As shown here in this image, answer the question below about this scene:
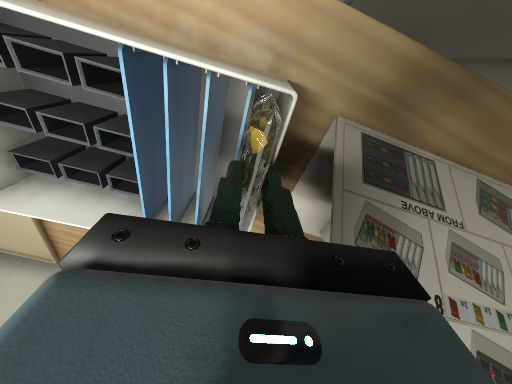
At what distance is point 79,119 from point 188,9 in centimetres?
15.2

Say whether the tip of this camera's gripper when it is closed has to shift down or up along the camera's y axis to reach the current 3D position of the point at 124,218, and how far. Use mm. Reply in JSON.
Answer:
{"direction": "down", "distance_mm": 23}

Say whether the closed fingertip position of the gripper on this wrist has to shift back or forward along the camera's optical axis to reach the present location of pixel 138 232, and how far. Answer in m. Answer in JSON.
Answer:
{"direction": "back", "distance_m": 0.095}

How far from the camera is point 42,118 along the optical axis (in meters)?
0.183

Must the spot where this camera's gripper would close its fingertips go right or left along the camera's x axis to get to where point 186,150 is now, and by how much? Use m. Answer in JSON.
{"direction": "left", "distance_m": 0.076}

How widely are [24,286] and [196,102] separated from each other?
585mm

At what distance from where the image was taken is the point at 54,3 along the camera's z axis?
0.175 meters

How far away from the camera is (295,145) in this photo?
0.242 meters

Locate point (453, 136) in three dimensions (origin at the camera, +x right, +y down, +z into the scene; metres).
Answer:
(0.240, -0.067, 0.224)

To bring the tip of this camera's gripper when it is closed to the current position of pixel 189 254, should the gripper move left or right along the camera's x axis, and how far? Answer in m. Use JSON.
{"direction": "left", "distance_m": 0.017}

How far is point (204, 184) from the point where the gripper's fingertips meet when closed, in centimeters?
7.4

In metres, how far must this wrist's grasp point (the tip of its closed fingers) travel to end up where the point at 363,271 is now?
0.106

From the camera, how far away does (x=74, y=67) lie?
0.161 m

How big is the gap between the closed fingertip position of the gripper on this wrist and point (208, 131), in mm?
55

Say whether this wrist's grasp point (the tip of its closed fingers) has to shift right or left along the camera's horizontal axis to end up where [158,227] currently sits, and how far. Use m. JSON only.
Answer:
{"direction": "left", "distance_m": 0.029}

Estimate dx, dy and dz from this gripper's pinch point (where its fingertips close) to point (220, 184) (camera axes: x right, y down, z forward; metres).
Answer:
(-0.018, 0.010, -0.041)

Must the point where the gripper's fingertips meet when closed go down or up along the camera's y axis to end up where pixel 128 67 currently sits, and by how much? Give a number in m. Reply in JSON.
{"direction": "up", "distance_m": 0.075}

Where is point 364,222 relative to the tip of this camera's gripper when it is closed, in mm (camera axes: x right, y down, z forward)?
(101, 42, 15)

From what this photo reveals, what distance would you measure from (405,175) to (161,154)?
27.8 cm

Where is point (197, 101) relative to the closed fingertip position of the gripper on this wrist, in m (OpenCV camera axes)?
(-0.062, -0.087, 0.053)
